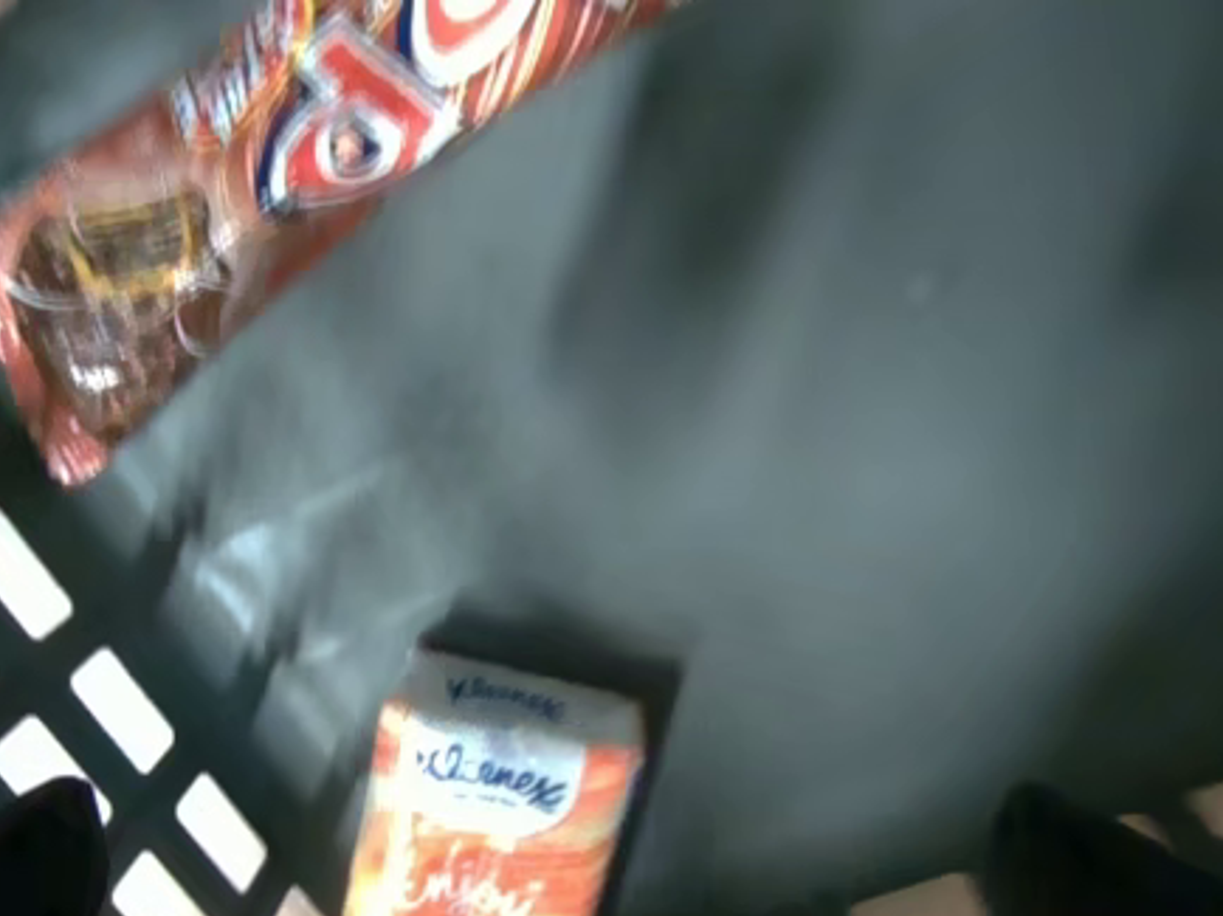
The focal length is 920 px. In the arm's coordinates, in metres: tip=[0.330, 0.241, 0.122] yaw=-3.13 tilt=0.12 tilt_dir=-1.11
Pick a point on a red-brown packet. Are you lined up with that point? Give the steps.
Red-brown packet: at (105, 280)
Going straight down, the gripper lands at: (566, 499)
Gap right in the image ≈ -0.086 m
Gap up in the image ≈ 0.046 m
Image right, in the arm's axes = (cos(yaw), sin(yaw)) = (cos(-3.13), sin(-3.13)) = (-1.000, -0.012)
Image up, in the arm's axes = (-sin(yaw), cos(yaw)) = (0.012, -1.000)
Move = gap right × image right + gap up × image up = -0.086 × (-1.000, -0.012) + 0.046 × (0.012, -1.000) = (0.087, -0.045) m
Target = tip + move = (0.330, 0.241) + (0.087, -0.045) = (0.417, 0.196) m
Length of the move = √(0.087² + (-0.045)²) = 0.098 m
Lined up (within 0.02 m)? 0.098 ≥ 0.02, so no
